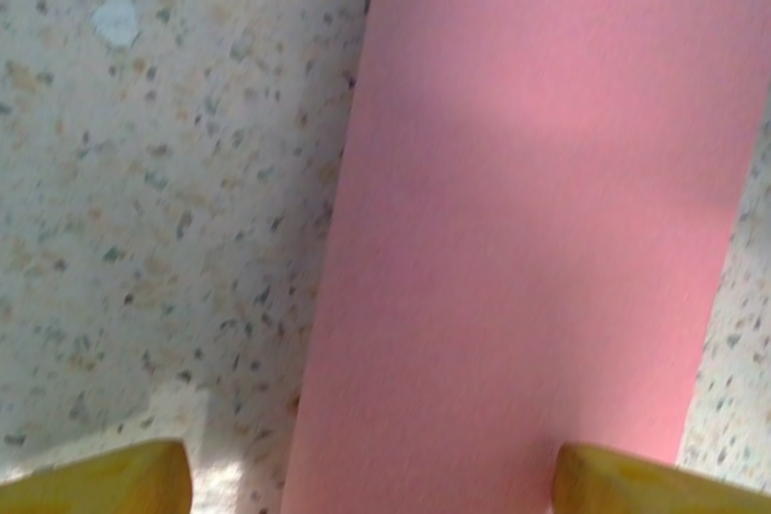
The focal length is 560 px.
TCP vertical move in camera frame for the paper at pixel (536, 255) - up
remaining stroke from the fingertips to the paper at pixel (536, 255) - 1 centimeter
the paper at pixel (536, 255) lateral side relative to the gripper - right
